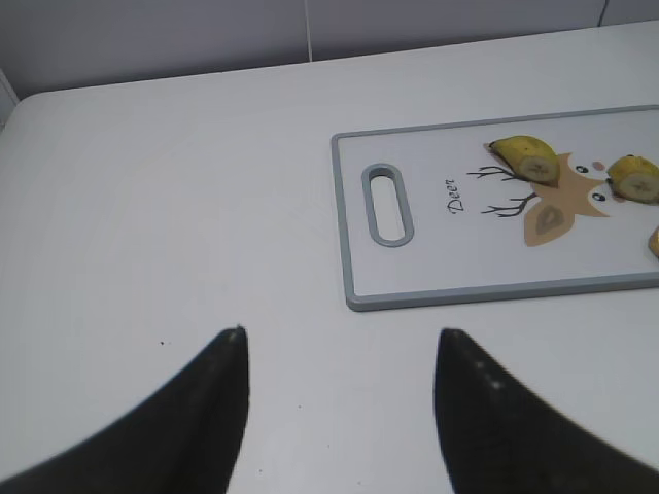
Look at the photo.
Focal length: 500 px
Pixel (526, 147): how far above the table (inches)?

Its height is 1.2 inches.

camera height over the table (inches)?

It's 13.7 inches up.

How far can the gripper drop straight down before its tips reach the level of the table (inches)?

The drop is 9.4 inches.

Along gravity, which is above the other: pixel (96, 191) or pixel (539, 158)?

Pixel (539, 158) is higher.

